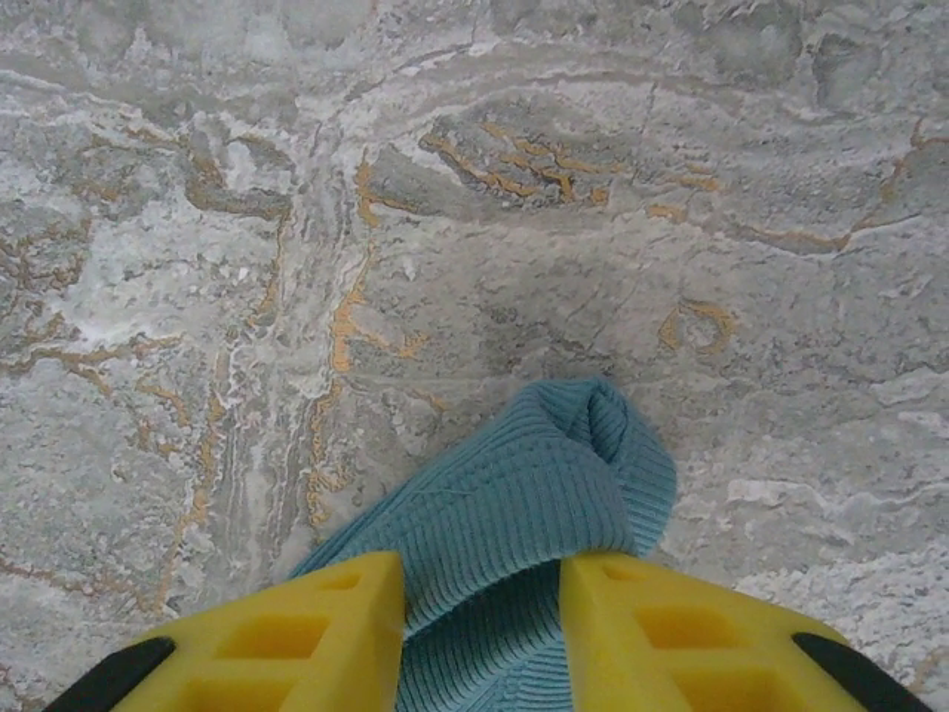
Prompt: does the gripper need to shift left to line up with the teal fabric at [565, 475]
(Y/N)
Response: N

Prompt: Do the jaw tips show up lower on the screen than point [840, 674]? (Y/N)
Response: N

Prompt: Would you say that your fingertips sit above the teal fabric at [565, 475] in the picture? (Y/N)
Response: N

